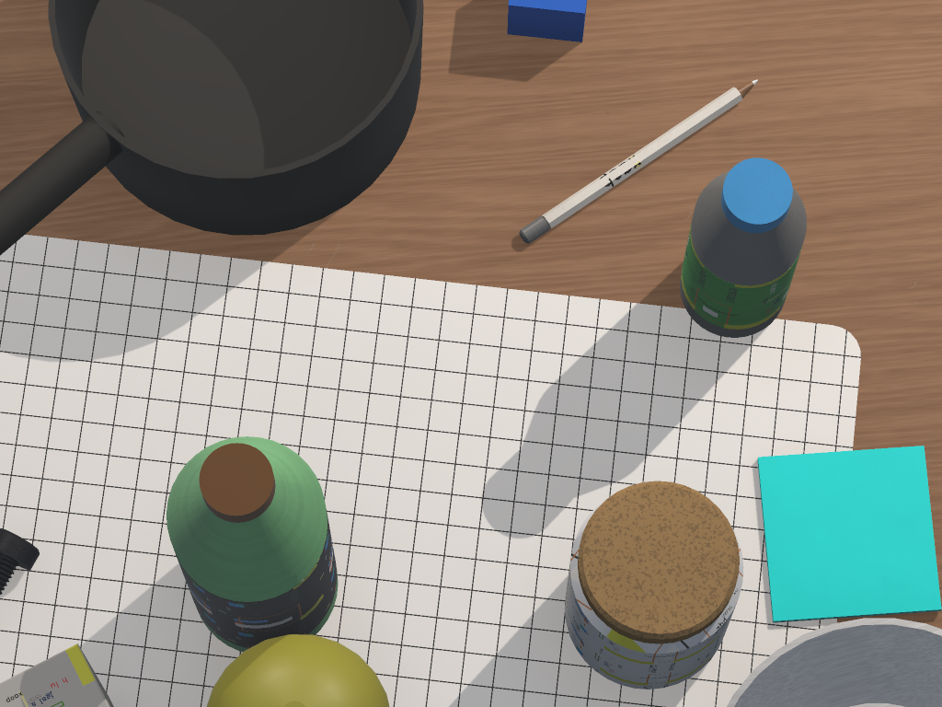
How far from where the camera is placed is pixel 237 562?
4.808 feet

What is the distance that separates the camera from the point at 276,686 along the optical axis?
5.063 ft

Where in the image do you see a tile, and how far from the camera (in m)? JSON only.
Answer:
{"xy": [848, 534], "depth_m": 1.633}

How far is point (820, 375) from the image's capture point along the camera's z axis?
1.657m

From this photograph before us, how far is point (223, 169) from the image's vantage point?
168.1 centimetres

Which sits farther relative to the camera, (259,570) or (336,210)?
(336,210)

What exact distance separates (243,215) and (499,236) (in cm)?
12.3

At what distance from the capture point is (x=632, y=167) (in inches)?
66.07

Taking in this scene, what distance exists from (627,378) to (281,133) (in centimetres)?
20.2

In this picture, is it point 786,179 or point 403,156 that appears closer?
point 786,179

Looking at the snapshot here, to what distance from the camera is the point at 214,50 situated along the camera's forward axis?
169.7 cm

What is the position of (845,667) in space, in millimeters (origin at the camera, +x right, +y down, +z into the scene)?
(170, 142, 1608)

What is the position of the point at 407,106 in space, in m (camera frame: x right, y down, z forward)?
(-0.029, -0.115, 1.651)

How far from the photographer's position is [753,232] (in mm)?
1535

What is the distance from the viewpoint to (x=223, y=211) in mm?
1638

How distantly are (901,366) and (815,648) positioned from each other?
0.147 metres

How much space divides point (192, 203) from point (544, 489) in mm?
209

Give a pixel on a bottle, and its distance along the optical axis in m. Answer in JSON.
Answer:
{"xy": [253, 541], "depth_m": 1.456}

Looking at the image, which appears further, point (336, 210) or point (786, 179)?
point (336, 210)
